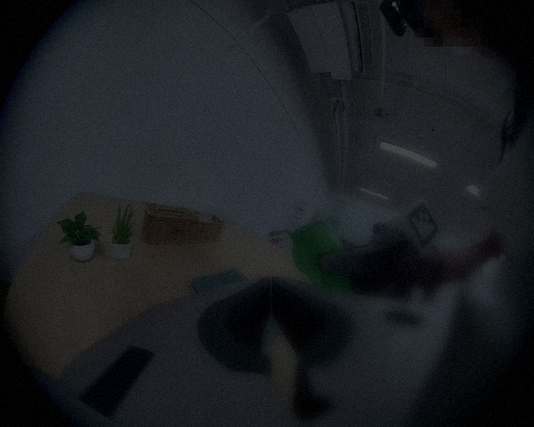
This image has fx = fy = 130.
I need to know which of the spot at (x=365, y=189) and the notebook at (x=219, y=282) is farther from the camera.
The spot at (x=365, y=189)

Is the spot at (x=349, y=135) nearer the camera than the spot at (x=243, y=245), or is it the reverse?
The spot at (x=243, y=245)

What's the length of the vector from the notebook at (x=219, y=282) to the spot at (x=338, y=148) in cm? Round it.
334 cm

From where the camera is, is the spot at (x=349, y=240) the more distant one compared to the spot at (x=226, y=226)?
Yes

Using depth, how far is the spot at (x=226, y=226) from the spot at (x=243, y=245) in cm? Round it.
24 cm

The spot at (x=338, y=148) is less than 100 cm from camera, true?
No

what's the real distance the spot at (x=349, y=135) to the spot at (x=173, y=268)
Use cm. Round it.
328 cm

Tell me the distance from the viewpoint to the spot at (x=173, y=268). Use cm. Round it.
27 cm

